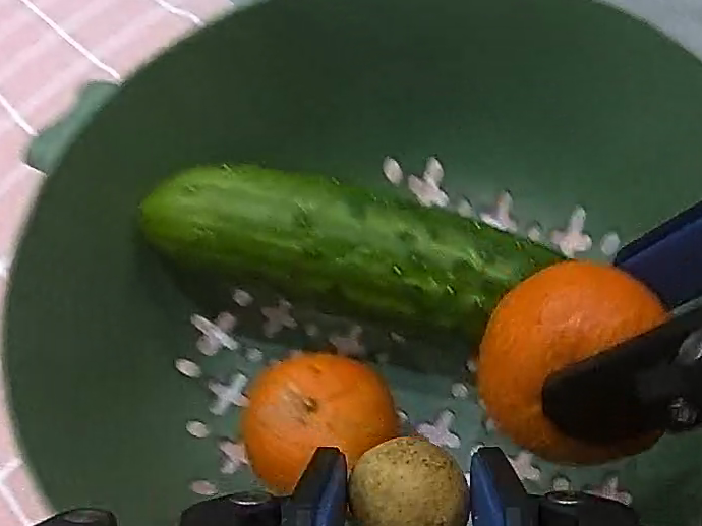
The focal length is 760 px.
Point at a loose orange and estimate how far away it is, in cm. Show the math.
Position in the image: (312, 412)
Endpoints: (243, 444), (384, 382)
Size in pixels = sqrt((384 - 243)^2 + (444 - 382)^2) = 154 px
True size ≈ 3.9 cm
Depth = focal length * true size / size in pixels = 760 * 3.9 / 154 = 19.2 cm
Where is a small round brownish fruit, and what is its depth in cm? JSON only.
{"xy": [411, 499], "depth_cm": 13.5}
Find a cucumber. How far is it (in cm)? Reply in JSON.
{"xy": [333, 249], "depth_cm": 19.1}
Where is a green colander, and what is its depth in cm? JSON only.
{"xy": [414, 15], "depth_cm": 21.8}
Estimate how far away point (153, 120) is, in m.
0.207
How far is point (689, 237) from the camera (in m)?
0.145
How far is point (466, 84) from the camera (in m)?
0.232
